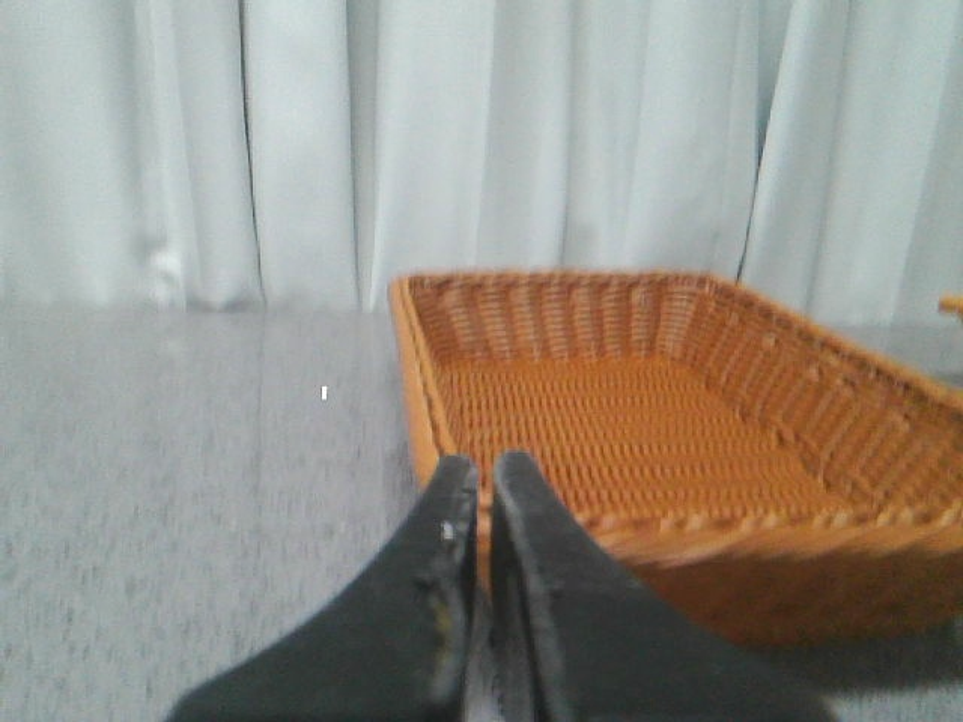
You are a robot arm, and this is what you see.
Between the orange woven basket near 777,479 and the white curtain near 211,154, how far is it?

It's about 479mm.

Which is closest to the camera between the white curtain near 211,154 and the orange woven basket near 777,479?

It's the orange woven basket.

